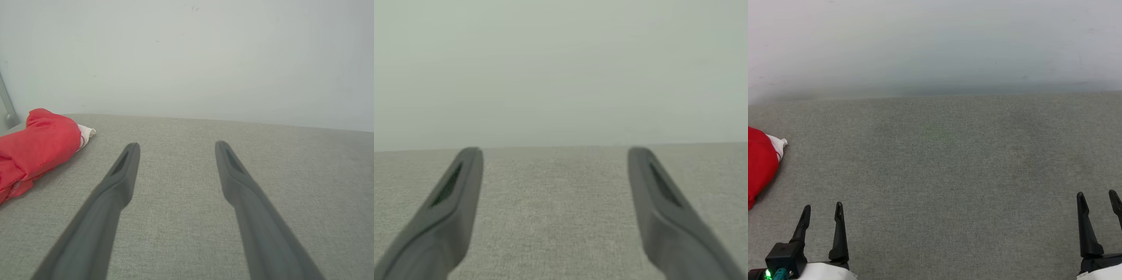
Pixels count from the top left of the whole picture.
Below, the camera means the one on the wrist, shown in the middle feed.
Is the separation between pixel (439, 26) and the camera under 400 millimetres? Reply YES or NO. NO
Tell me whether pixel (505, 163) is closer to the camera than pixel (376, 212). Reply YES or NO. NO
Which is at a greater distance from the camera, pixel (402, 212) or pixel (611, 251)? Pixel (402, 212)
If I'm looking through this camera, how far away is pixel (405, 152)? 529 millimetres
Could you check if pixel (737, 214) is closer to the camera than 200 millimetres? Reply YES or NO. NO
Next, the distance between pixel (376, 212) and pixel (405, 152). 176 millimetres
